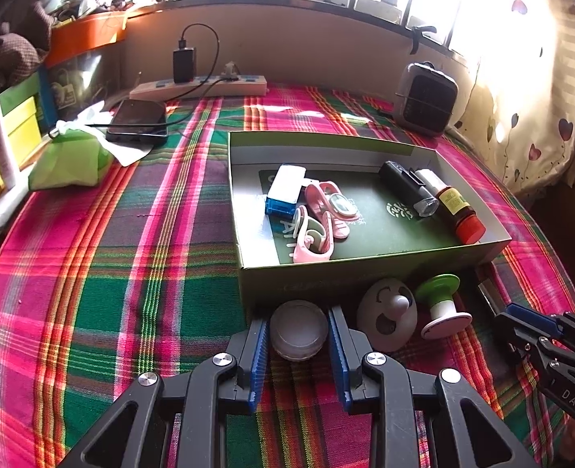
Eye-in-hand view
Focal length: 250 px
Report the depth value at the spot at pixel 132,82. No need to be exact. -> 18 inches
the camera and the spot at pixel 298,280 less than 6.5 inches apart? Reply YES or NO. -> YES
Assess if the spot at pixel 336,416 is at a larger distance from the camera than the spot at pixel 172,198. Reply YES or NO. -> NO
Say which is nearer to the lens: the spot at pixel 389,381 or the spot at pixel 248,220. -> The spot at pixel 389,381
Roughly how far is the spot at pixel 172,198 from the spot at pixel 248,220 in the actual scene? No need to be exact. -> 3 inches
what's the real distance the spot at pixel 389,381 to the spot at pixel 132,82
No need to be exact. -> 28 inches
